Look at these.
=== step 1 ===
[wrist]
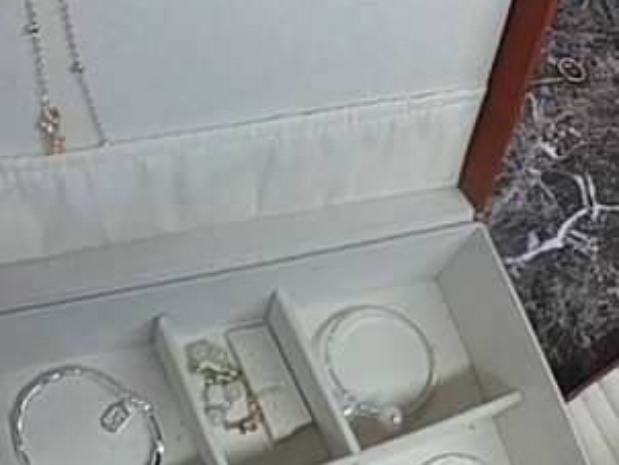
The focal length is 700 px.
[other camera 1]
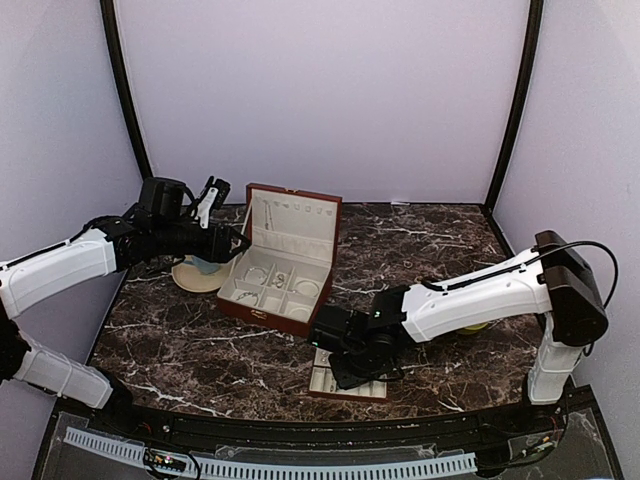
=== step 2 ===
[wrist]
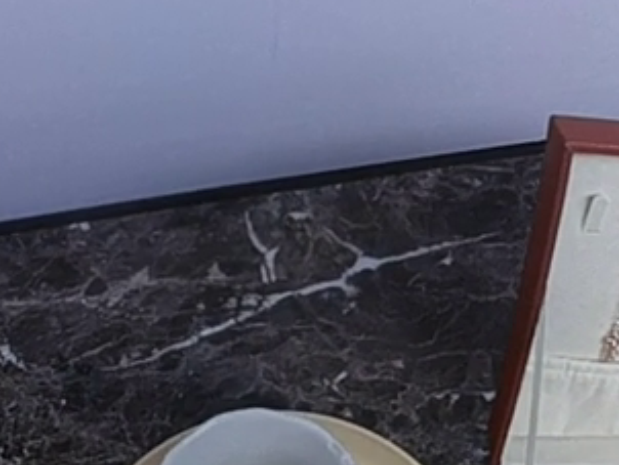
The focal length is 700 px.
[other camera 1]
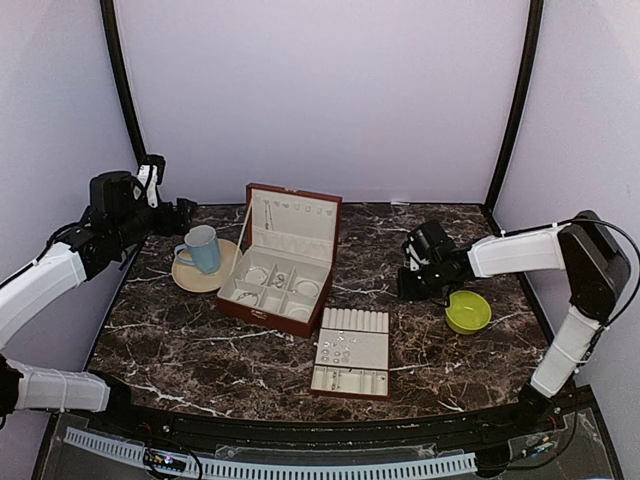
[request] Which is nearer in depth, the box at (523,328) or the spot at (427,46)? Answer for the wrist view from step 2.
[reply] The box at (523,328)
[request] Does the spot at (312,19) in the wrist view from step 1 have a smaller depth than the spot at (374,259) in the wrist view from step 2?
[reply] Yes
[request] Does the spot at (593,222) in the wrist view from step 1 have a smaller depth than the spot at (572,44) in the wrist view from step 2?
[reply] Yes
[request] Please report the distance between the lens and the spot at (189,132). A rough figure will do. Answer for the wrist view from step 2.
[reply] 52 centimetres
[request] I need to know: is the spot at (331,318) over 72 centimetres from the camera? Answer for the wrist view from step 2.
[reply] No
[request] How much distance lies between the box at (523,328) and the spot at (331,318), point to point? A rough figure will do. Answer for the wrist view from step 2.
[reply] 19 centimetres
